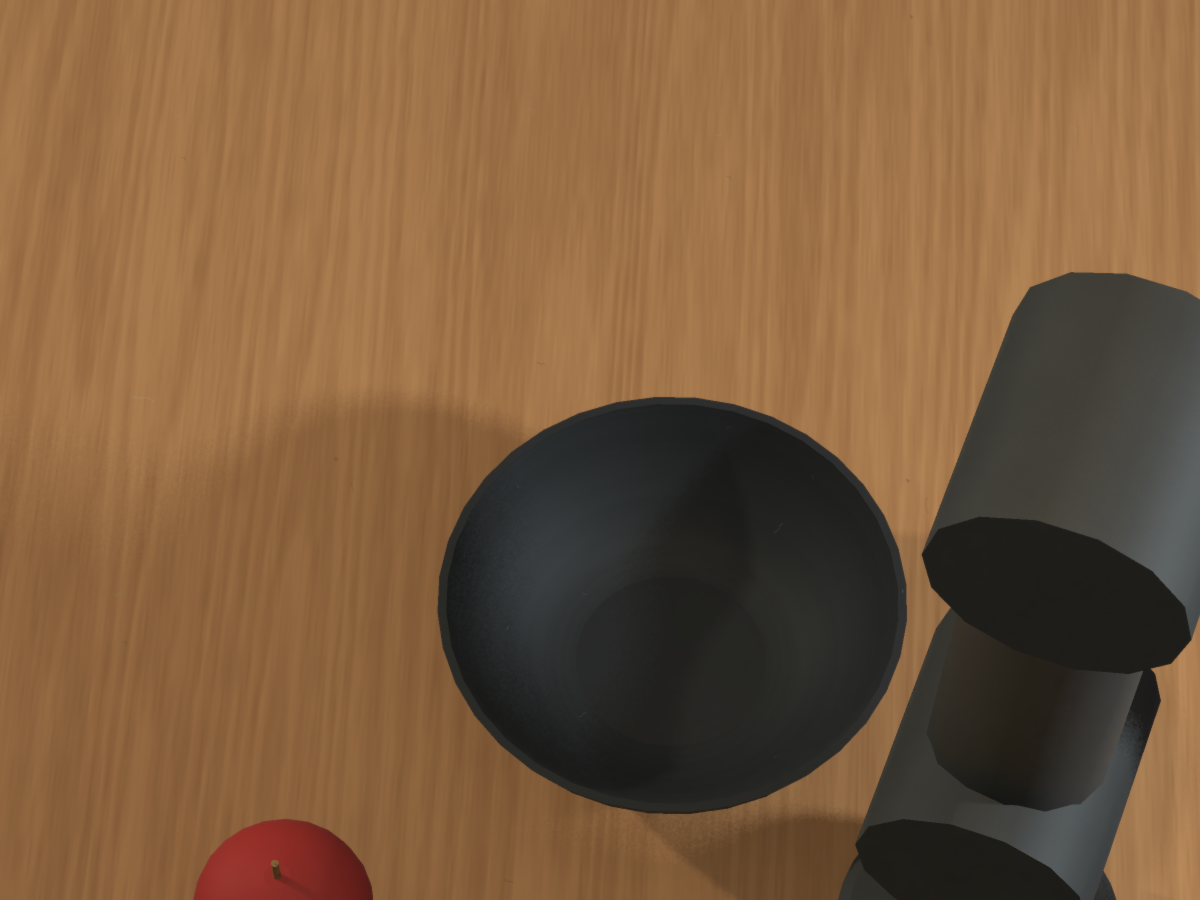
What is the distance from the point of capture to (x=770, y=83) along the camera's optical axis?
1.516 metres

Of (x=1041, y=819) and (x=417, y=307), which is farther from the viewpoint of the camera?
(x=417, y=307)

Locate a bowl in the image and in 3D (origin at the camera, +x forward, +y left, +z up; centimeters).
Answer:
[672,604], at (139.7, -2.6, -5.5)

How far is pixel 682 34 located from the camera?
60.15 inches

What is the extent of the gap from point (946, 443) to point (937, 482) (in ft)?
0.056

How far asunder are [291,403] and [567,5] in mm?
208

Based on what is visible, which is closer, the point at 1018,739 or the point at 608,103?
the point at 1018,739

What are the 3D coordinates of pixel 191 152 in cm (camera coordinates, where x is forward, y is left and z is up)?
(150.1, 15.7, 11.4)

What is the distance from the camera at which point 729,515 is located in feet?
4.598

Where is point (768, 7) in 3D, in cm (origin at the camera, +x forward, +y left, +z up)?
(153.4, -6.6, 17.4)

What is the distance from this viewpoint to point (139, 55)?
1524mm

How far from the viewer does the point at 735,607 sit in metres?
1.396

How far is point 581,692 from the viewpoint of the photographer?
137.9cm

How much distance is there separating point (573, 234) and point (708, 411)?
128mm

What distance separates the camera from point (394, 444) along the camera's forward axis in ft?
4.709

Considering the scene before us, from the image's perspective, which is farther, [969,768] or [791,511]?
[791,511]

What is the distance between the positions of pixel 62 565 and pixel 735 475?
0.803 ft

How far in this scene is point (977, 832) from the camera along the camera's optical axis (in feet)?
3.775
